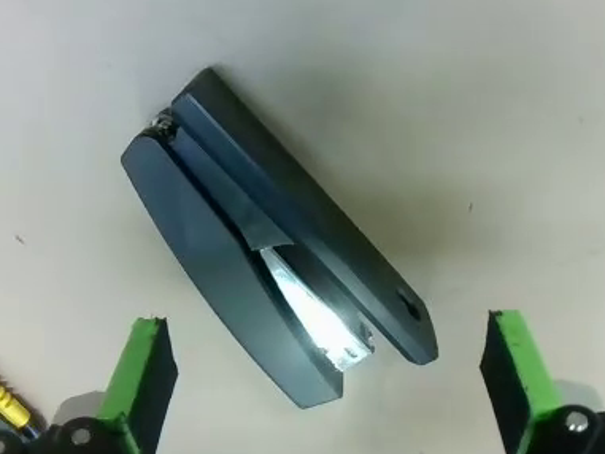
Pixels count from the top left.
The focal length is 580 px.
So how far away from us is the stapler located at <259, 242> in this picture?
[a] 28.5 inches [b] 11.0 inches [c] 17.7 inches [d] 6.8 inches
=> [d]
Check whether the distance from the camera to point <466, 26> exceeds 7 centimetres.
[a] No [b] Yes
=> [b]
